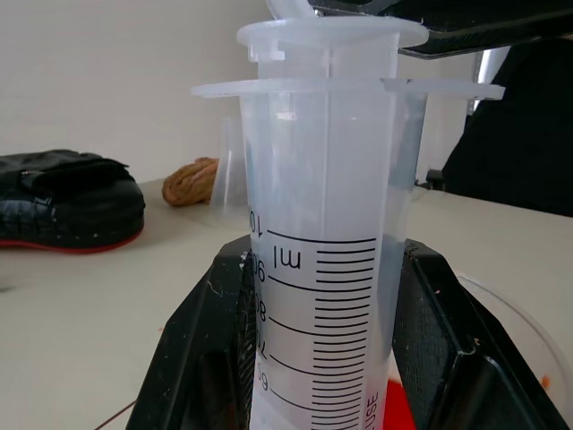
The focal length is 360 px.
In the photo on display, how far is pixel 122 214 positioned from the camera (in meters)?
0.350

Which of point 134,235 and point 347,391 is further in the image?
point 134,235

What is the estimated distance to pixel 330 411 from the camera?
8.3 centimetres

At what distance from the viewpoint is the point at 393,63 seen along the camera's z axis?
6.8 cm

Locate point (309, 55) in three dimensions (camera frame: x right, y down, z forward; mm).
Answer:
(4, -31, 68)

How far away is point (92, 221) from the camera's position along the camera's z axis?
0.326 meters

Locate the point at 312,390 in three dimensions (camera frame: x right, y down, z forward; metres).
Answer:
(0.006, 0.041, 0.081)

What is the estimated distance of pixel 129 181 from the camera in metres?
0.385

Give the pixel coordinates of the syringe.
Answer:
(322, 206)

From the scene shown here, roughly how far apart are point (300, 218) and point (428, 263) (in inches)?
1.11

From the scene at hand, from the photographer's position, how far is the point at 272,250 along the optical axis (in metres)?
0.075

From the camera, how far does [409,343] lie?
73 millimetres

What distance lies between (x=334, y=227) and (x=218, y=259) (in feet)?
0.089

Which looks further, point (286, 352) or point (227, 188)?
point (227, 188)

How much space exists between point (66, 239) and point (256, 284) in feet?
1.007

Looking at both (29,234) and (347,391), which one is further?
(29,234)

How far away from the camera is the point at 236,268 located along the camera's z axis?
7.5 cm
